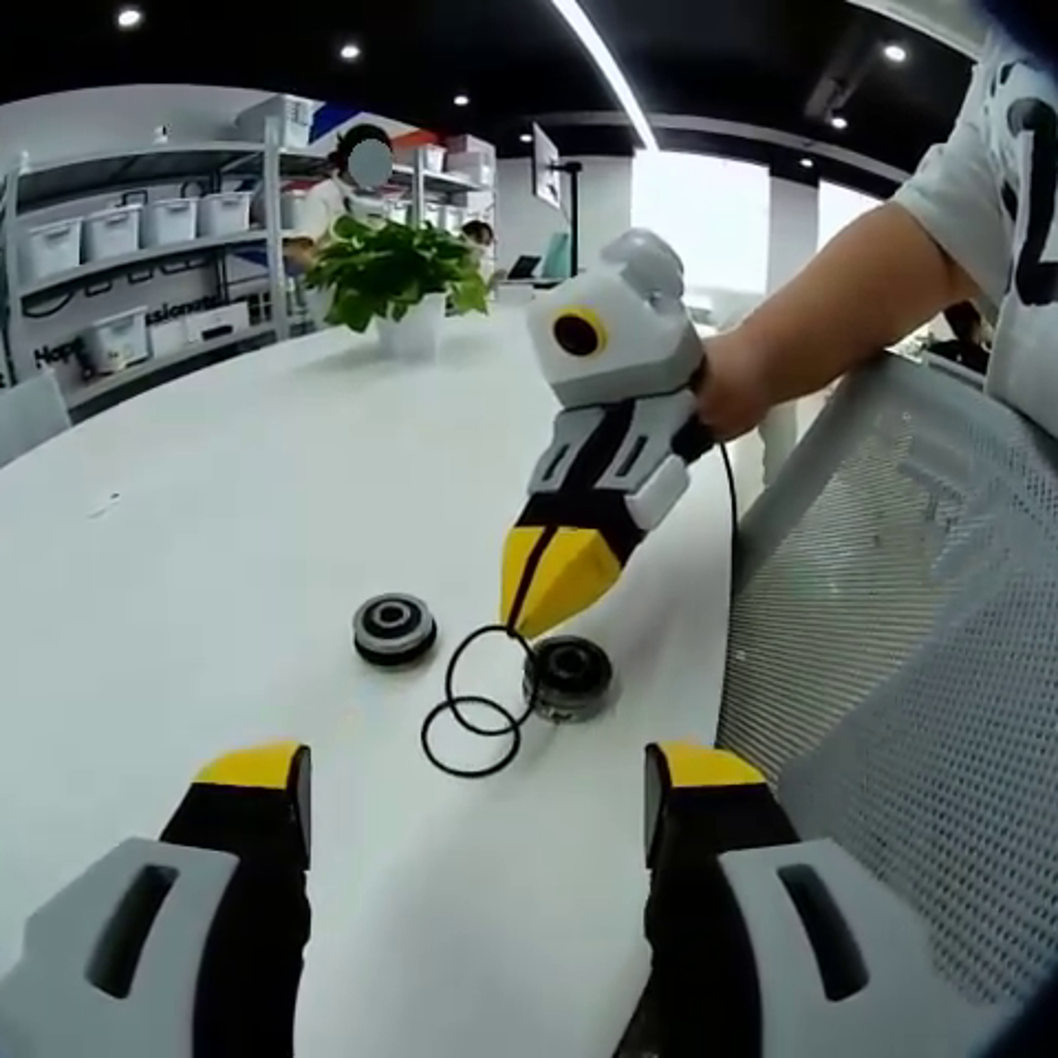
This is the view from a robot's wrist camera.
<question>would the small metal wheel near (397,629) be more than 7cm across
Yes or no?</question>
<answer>no</answer>
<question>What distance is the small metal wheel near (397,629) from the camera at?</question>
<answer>22.6cm</answer>
